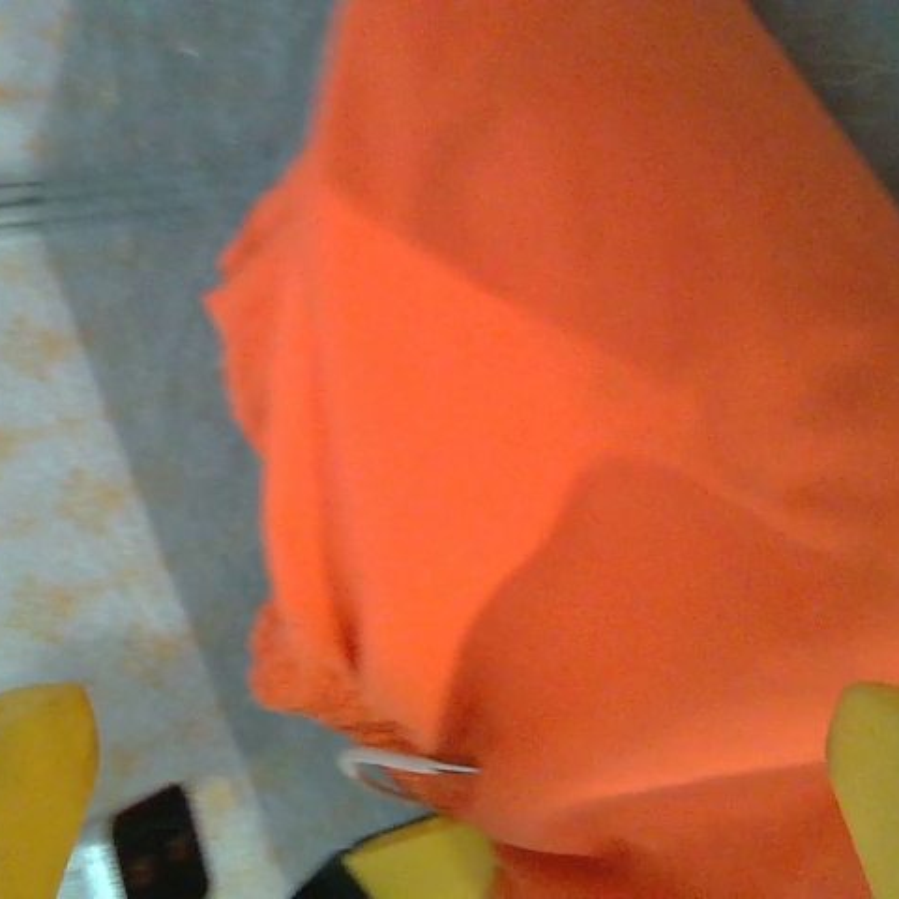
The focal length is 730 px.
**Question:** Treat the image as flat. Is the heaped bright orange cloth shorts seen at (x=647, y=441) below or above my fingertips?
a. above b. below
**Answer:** a. above

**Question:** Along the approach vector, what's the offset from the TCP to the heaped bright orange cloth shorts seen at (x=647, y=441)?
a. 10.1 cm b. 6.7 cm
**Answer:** b. 6.7 cm

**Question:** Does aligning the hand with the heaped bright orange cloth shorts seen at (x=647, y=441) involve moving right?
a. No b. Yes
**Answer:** b. Yes

